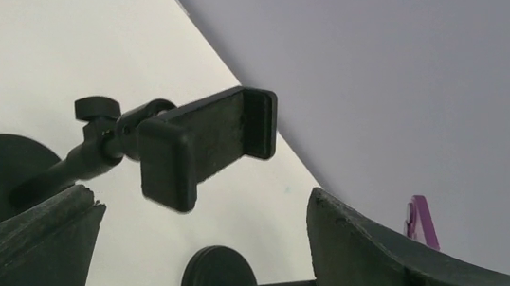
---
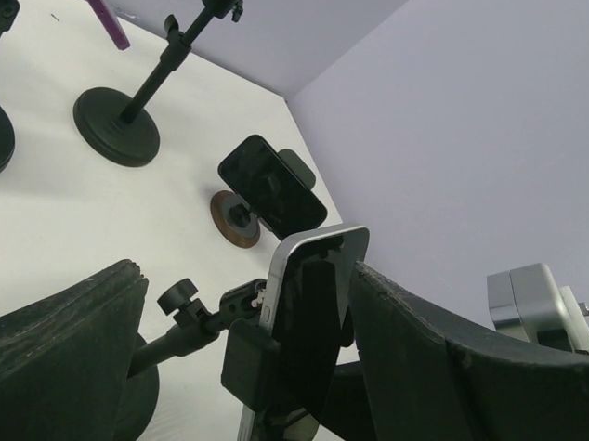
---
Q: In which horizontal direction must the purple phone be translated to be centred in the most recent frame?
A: right
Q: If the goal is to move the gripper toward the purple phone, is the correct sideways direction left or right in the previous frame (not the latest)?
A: right
